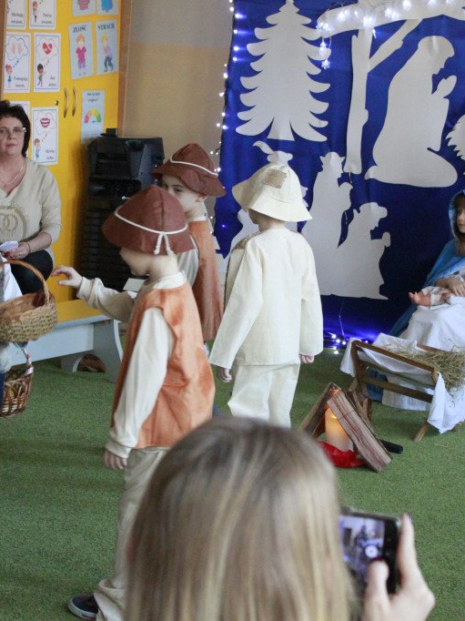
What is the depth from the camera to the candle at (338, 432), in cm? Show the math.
Edge pixels: (326, 408), (353, 450)
True span parallel to the image plane ≈ 23.2 cm
Apparent span = sqrt((353 - 326)^2 + (450 - 408)^2) = 50 px
Focal length ≈ 880 px
Depth = focal length * true span / apparent span = 880 * 23.2 / 50 = 408.3 cm
